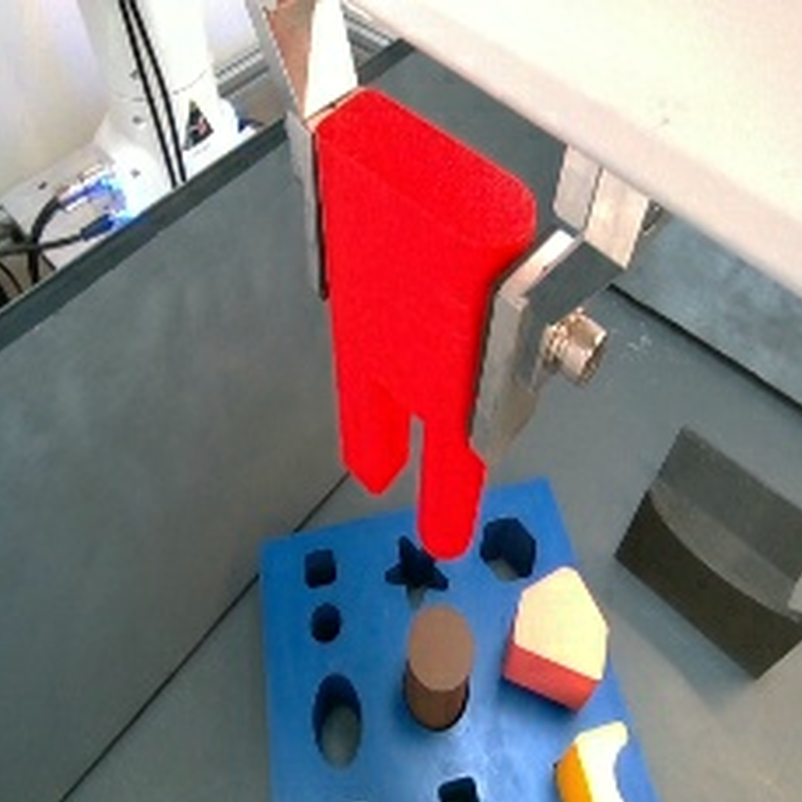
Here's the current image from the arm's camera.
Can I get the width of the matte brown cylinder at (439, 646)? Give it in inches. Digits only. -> 1.4
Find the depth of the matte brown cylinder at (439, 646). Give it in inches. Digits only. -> 12.7
